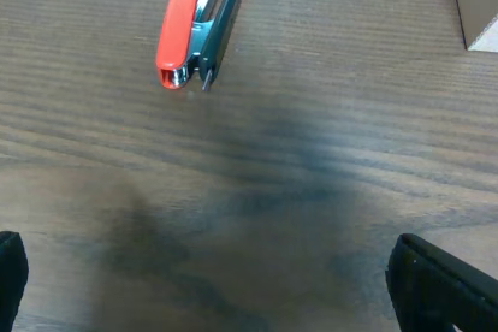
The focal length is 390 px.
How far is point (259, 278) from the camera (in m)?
0.164
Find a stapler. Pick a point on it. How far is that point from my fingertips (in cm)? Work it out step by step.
Where the fingertips would meet: at (200, 254), depth ≈ 9.5 cm
Stapler: at (194, 31), depth ≈ 20.4 cm
Forward = object depth - fingertip depth = 20.4 - 9.5 = 10.9 cm
Right of the fingertips ≈ -0.4 cm
Down from the fingertips ≈ -7.8 cm
Straight-line distance = √(forward² + right² + down²) = √(10.9² + (-0.4)² + (-7.8)²) = 13.4 cm
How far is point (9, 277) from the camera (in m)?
0.090
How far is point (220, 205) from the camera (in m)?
0.180
